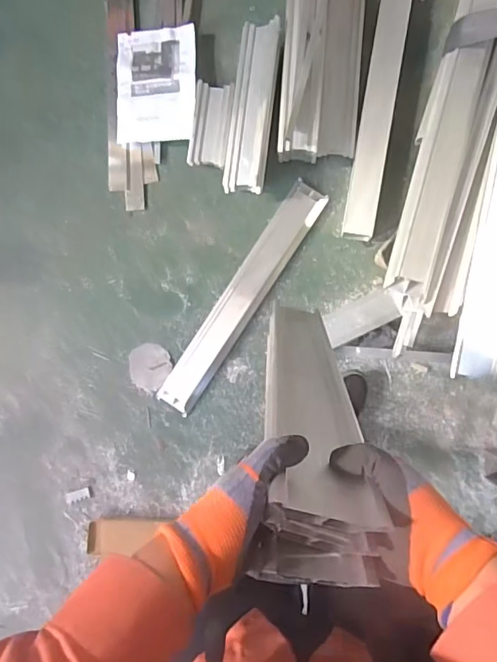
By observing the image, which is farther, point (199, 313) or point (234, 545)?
point (199, 313)

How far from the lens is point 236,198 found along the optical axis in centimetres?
134.9

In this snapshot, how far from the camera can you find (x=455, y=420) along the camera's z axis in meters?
1.30

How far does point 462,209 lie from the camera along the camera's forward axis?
3.701 ft

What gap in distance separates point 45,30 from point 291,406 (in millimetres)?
1421

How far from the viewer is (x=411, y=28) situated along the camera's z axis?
51.29 inches

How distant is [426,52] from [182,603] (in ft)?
4.72

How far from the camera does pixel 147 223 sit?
4.556ft

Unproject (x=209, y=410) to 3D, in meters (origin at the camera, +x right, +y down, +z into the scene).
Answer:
(-0.103, 0.214, 1.359)

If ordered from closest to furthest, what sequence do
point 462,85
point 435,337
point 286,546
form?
point 286,546, point 462,85, point 435,337

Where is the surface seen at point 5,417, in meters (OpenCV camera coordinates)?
(-0.667, 0.238, 1.401)

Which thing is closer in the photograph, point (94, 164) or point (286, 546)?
point (286, 546)

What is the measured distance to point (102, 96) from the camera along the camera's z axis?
55.04 inches

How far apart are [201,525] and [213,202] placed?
1096mm

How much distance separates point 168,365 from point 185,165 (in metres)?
0.54

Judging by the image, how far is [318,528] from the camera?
16.33 inches

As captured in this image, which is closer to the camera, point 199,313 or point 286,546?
point 286,546

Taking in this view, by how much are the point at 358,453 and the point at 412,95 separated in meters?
1.18

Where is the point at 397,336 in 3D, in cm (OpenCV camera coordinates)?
(35.8, 1.4, 122.8)

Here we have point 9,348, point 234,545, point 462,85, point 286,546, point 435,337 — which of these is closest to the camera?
point 234,545

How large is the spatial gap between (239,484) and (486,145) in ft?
3.59

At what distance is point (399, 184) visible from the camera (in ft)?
4.24

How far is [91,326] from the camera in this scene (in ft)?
4.60
